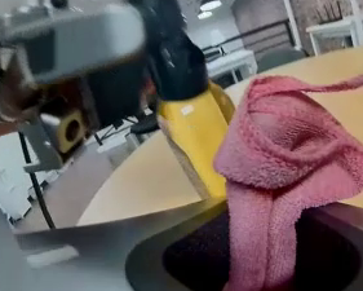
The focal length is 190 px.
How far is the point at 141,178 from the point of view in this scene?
0.42 m

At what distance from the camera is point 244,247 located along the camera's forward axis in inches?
3.20

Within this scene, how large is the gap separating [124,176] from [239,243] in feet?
1.38

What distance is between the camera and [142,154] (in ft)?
1.76

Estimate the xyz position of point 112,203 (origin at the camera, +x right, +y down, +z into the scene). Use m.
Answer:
(-0.129, 0.107, 0.390)

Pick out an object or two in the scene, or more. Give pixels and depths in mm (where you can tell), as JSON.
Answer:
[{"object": "pink cloth", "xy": [283, 162], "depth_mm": 67}, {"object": "bottle", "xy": [186, 116]}]

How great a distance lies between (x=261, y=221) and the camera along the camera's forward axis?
0.248 feet

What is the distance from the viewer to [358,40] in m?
0.99

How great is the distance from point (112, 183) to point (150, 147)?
0.432ft

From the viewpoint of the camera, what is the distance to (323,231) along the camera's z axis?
0.214 ft

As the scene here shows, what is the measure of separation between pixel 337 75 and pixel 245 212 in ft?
1.57

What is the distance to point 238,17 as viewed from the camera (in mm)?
4213

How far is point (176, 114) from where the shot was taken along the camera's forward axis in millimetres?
129

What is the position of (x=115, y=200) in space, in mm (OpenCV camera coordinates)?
(-125, 103, 394)
